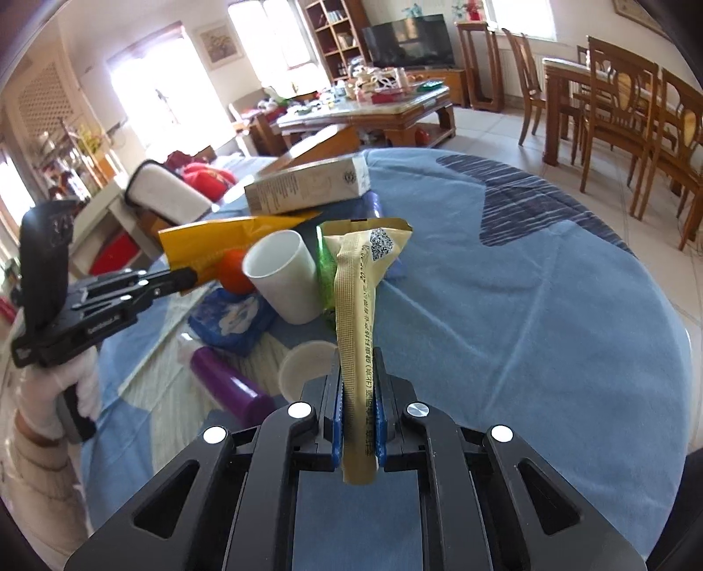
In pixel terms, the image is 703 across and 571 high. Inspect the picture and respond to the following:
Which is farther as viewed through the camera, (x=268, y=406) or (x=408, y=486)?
(x=268, y=406)

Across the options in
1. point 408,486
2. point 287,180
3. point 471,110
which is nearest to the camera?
point 408,486

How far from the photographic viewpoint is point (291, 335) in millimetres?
180

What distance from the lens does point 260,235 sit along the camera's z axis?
219 millimetres

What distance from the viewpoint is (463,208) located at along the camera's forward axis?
0.672 ft

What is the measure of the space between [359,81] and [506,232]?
96.07 inches

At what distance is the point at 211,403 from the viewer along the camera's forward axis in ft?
0.533

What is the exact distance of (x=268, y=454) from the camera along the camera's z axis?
5.7 cm

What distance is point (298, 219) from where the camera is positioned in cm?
23.9

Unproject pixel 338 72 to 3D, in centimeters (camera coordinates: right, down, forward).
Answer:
(-23.3, -345.2, 320.5)

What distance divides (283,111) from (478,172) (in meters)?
3.085

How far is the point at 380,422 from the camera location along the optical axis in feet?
0.243

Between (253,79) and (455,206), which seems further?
(253,79)

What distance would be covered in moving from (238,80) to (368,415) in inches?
156.68

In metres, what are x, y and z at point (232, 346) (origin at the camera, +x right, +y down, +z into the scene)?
(-0.082, 0.036, 0.169)

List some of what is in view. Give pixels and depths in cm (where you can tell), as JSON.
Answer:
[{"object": "purple cylindrical bottle", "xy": [229, 389], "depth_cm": 13.8}, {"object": "beige printed paper-foil pouch", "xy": [358, 316], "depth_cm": 9.5}, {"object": "small white round lid", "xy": [308, 367]}, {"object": "green roll", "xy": [325, 277], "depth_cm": 15.9}]

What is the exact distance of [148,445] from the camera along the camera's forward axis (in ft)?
0.488

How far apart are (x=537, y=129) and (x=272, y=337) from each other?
9.080ft
